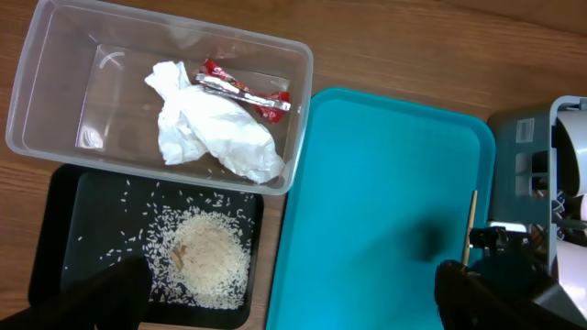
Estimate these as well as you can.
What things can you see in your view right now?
I can see a clear plastic bin holding a crumpled white item and a red and silver wrapper, a black tray with a pile of pale grains, a blue tray, a thin brown stick, a grey-green container with white items in it, and a wooden table.
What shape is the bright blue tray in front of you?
It is a rectangle with rounded corners.
Using depth, how far is the napkin at (215, 128) from the wrapper at (244, 87) (cm)?
roughly 7.0 cm
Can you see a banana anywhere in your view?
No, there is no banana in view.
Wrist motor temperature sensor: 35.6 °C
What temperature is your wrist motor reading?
My wrist motor is reading 35.6 °C.
Looking at this photo, what's the depth of the wrapper at (244, 87) (cm)?
The camera is 41.5 cm from the wrapper at (244, 87).
The black tray at (50, 228) and the spot at (546, 98): which one is nearer to the camera?
The black tray at (50, 228) is closest.
